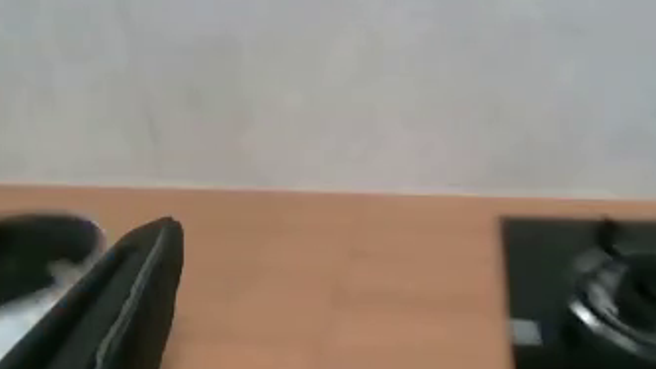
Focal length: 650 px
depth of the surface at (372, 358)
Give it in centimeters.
63.0
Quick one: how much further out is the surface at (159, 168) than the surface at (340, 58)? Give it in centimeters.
14.3
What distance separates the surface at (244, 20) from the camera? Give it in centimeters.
88.3
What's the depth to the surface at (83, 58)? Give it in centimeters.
95.5
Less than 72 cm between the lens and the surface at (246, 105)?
no
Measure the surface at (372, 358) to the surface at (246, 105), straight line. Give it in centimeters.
44.8
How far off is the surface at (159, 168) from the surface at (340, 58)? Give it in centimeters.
34.3
